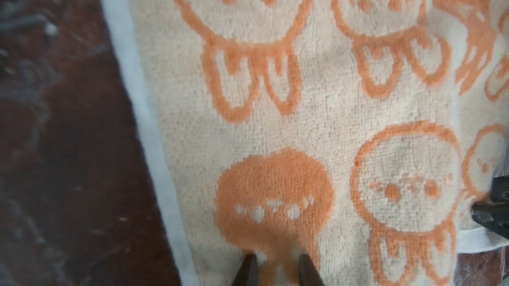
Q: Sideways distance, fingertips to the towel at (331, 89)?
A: 2.4 cm right.
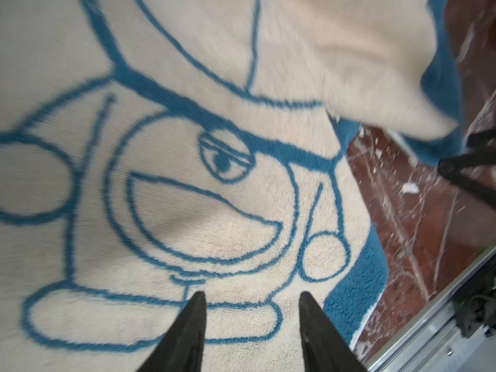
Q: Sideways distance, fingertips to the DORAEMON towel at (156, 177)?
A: 6.0 cm left.
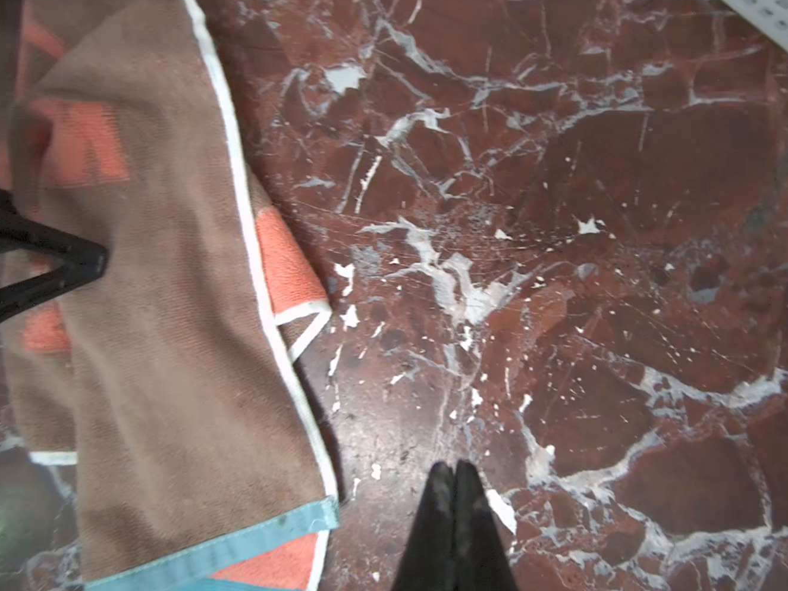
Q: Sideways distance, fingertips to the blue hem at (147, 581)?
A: 15.6 cm left.
